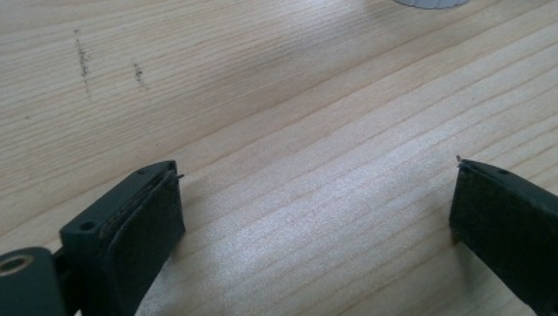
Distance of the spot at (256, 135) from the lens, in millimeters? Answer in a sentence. Along the camera's viewing axis, the spot at (256, 135) is 111 millimeters out.
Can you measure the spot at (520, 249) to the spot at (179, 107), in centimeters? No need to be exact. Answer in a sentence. Between the spot at (520, 249) and the spot at (179, 107), the distance is 11 centimeters.
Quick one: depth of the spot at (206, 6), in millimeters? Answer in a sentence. Along the camera's viewing axis, the spot at (206, 6) is 140 millimeters out.
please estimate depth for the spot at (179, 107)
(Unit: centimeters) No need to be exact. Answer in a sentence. The z-distance from the camera to the spot at (179, 107) is 12 centimeters.
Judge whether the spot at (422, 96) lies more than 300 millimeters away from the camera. No
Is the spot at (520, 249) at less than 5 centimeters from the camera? No
